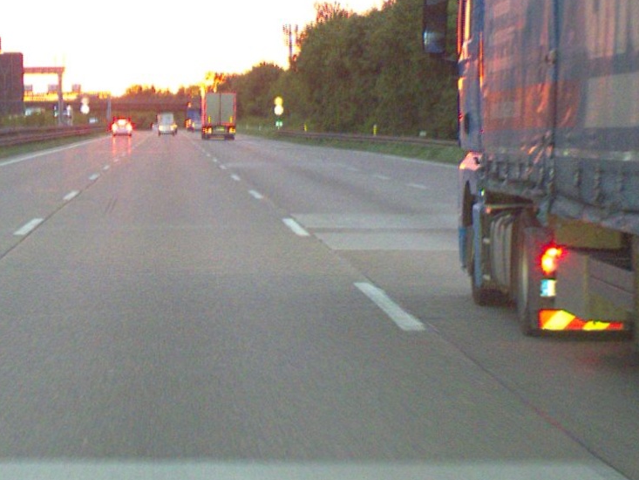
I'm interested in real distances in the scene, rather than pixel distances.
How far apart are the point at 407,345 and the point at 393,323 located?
1.95 m

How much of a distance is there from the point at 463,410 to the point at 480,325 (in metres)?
6.14

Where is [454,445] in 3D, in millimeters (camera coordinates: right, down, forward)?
(618, 934, 13805)

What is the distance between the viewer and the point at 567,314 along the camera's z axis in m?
20.2

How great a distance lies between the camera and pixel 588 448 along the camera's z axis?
45.0ft

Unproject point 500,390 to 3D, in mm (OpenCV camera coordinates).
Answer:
(1002, 824, 16588)

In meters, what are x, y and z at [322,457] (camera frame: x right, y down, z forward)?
(0.01, 0.95, 13.20)

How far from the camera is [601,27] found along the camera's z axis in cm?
1795

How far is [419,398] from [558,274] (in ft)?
16.1

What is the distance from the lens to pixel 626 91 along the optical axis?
1716 cm

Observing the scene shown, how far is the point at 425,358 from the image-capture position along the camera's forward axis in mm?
18792

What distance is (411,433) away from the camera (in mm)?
14363

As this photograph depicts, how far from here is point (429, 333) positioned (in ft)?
68.5

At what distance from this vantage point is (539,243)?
71.4 feet

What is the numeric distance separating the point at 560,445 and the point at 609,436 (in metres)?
0.59

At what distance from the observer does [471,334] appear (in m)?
20.9
